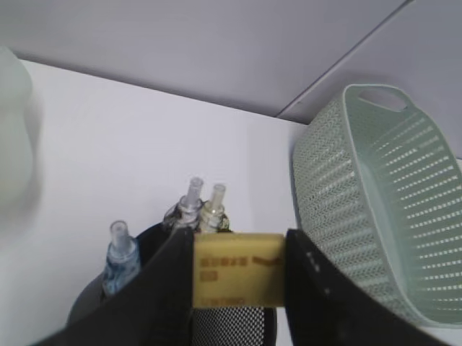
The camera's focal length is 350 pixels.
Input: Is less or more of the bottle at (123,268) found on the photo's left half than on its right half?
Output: More
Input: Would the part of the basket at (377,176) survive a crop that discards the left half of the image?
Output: Yes
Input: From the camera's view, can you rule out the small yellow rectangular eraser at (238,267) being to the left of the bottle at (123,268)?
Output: Yes
